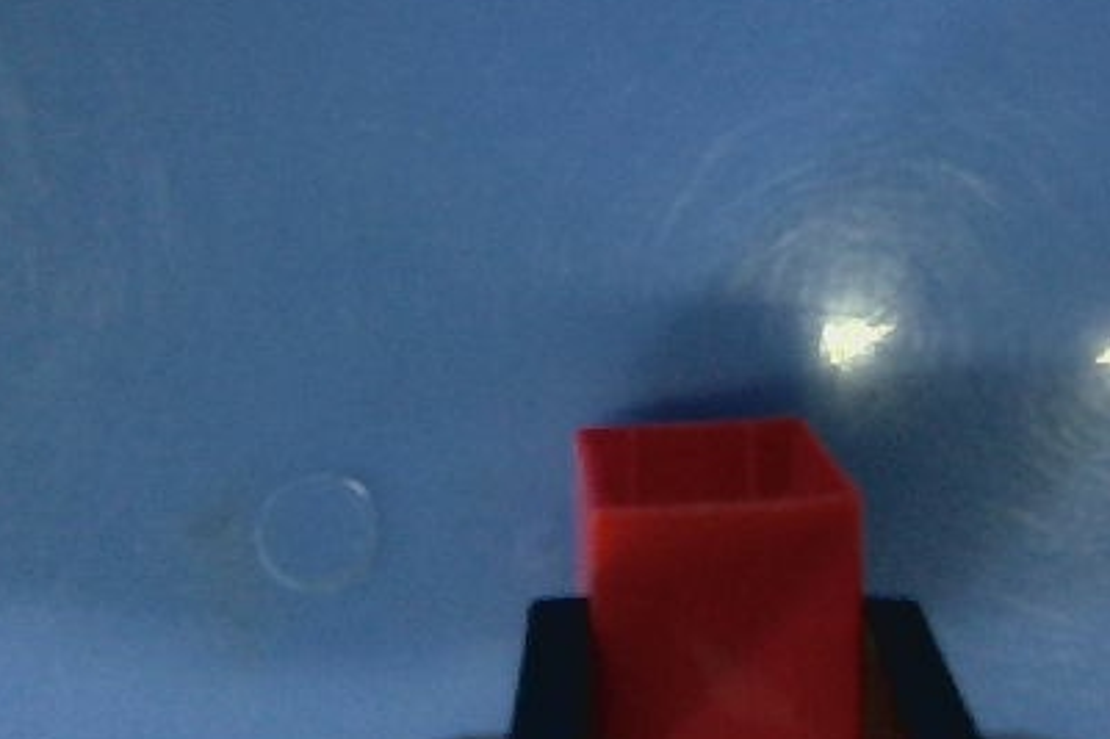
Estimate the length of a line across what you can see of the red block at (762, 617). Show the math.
Physical size ≈ 3.0 cm
Edge pixels: (593, 626), (858, 613)
Size in pixels = √((858 − 593)² + (626 − 613)²) = 265 px
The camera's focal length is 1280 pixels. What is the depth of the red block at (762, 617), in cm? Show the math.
Distance = focal length × physical size / size in pixels = 1280 × 3.0 / 265 = 14.5 cm
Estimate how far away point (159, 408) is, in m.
0.17
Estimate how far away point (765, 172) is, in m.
0.17
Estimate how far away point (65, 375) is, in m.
0.17
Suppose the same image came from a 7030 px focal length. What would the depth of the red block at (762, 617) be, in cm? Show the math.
Distance = focal length × physical size / size in pixels = 7030 × 3.0 / 265 = 79.6 cm
